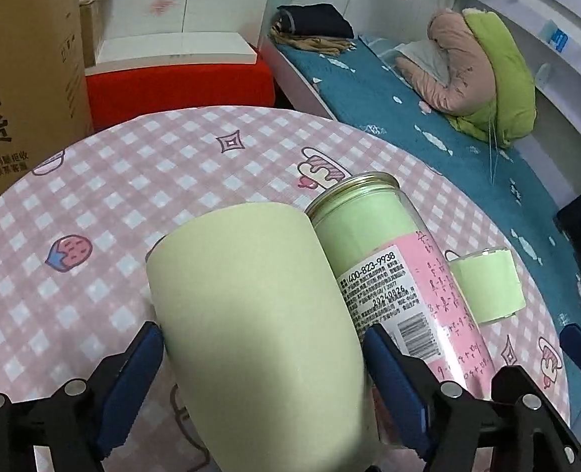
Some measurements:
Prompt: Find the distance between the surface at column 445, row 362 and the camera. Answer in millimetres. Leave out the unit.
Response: 110

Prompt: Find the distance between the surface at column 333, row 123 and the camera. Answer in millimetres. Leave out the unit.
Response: 306

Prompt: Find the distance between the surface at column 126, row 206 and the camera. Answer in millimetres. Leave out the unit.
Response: 186

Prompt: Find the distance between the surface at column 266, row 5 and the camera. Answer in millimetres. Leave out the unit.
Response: 1154

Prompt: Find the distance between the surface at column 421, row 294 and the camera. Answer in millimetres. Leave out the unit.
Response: 125

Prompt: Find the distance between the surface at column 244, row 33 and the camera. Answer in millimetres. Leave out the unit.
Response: 1256

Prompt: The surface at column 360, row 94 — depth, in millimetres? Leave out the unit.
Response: 1022

